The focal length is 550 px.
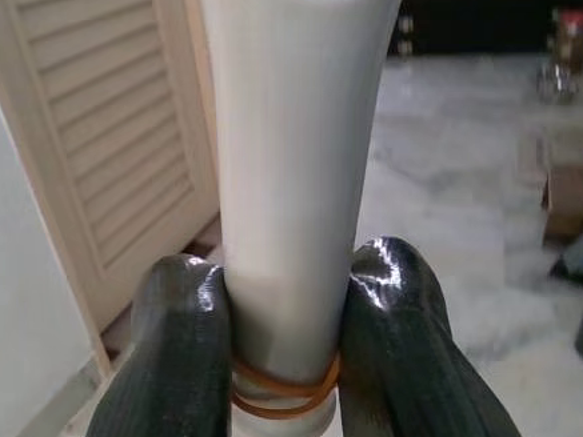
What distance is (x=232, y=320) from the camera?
0.085 meters

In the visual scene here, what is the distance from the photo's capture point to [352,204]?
7.8 cm

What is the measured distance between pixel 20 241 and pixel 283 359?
91.9 centimetres

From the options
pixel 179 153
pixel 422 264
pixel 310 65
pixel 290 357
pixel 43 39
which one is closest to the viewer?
pixel 310 65

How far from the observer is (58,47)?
40.76 inches

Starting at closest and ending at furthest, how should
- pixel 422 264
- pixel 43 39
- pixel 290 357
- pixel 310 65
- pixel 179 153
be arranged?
1. pixel 310 65
2. pixel 290 357
3. pixel 422 264
4. pixel 43 39
5. pixel 179 153

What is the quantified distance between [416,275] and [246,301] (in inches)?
1.29

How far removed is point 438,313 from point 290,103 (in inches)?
1.77

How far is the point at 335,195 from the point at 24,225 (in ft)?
3.070

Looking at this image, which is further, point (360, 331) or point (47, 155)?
point (47, 155)

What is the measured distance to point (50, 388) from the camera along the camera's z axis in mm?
979

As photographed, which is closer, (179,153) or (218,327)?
(218,327)

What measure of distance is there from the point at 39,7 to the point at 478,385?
3.655 ft

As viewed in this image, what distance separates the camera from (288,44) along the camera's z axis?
0.204ft

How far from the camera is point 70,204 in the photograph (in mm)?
1099

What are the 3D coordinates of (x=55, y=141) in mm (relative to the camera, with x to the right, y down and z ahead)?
(-468, -153, 1051)

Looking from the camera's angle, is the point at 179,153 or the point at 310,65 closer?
the point at 310,65

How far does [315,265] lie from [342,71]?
0.027 meters

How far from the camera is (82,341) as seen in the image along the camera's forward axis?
104.7 cm

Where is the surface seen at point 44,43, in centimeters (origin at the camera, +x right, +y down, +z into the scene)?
(-46.5, -33.1, 100.5)

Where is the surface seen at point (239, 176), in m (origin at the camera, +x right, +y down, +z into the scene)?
(-0.007, -0.006, 0.072)

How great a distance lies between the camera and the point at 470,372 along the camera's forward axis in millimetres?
72

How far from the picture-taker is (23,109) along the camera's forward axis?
3.180 ft
